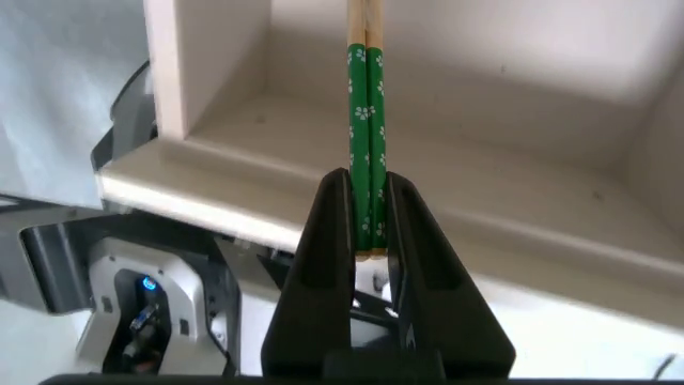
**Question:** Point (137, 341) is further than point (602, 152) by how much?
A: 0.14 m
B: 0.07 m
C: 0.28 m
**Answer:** B: 0.07 m

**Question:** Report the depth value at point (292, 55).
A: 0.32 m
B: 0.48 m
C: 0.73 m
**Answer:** A: 0.32 m

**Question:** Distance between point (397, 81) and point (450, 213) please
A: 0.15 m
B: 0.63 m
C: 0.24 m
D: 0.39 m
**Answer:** A: 0.15 m

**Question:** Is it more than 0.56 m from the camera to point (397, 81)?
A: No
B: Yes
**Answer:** A: No

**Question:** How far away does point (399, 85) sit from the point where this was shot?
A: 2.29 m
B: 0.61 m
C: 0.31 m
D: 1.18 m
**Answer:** C: 0.31 m

